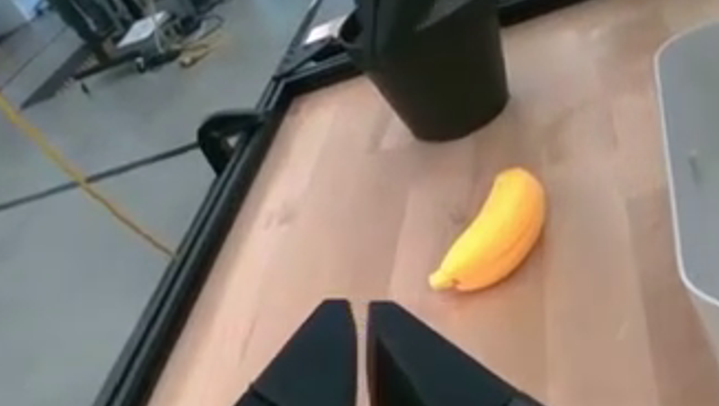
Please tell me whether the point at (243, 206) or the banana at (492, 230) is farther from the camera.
The point at (243, 206)

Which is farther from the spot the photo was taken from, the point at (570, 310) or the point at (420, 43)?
The point at (420, 43)

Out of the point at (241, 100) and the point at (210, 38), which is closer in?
The point at (241, 100)

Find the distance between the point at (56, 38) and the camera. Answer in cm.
About 535.6 cm

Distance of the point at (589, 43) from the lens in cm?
About 57.1 cm

